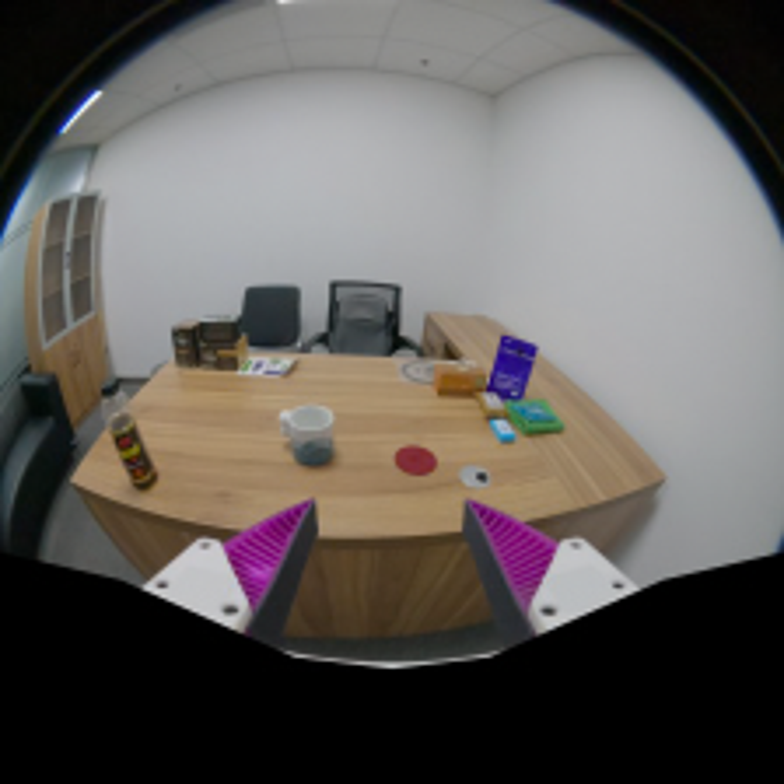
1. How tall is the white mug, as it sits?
0.091 m.
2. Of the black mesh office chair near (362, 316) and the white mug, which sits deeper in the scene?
The black mesh office chair.
